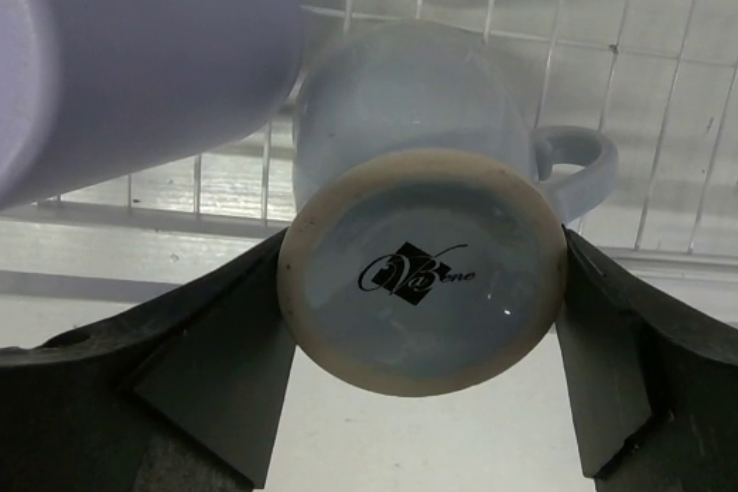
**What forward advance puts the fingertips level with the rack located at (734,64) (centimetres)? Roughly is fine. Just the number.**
13

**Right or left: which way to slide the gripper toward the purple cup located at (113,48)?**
left

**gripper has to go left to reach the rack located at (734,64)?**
Nope

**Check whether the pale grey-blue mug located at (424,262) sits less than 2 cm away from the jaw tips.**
Nope

